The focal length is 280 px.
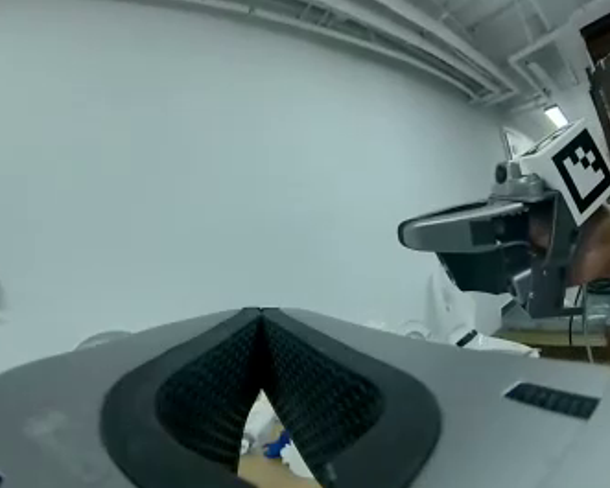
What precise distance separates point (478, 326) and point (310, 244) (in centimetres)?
169.0

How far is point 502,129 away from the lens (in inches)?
130.83

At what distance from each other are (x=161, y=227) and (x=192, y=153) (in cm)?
34.1

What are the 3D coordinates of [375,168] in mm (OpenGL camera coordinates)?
(445, 454, -1695)

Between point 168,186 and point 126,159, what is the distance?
0.673 feet

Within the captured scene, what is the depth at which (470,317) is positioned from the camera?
1909mm

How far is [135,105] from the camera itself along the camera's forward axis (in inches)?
35.93

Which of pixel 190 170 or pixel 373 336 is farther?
pixel 190 170

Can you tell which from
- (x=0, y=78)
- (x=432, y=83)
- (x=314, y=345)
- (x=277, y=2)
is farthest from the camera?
(x=432, y=83)

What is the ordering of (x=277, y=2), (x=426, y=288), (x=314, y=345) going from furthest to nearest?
(x=426, y=288), (x=277, y=2), (x=314, y=345)

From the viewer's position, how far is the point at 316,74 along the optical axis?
4.857 feet

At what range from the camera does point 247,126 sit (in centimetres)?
121.2

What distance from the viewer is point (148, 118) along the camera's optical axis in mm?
946

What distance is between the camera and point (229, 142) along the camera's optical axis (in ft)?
3.797

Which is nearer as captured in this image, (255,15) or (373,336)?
(373,336)

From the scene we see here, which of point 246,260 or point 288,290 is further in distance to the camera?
point 288,290

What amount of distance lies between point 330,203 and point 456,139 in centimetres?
176.7

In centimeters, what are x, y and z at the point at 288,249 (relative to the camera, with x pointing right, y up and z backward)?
(-7.6, -2.7, -131.1)

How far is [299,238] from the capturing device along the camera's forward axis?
1350 mm

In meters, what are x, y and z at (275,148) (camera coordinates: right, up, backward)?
(-0.137, 0.464, -1.295)

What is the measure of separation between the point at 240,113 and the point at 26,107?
3.112ft

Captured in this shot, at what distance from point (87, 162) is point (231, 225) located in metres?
0.639

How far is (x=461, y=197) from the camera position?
7.628 feet
